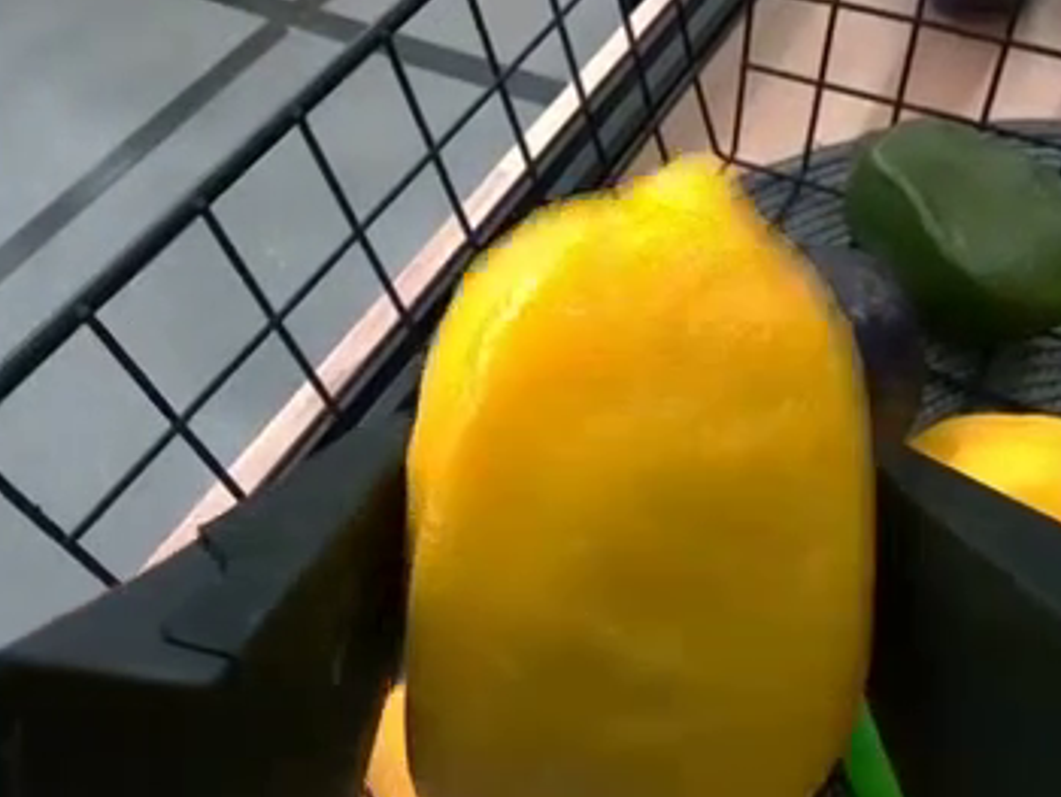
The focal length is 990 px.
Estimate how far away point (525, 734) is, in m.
0.082
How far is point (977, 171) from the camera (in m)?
0.280
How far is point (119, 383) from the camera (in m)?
1.372
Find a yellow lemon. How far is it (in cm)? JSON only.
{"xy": [647, 483], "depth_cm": 7.7}
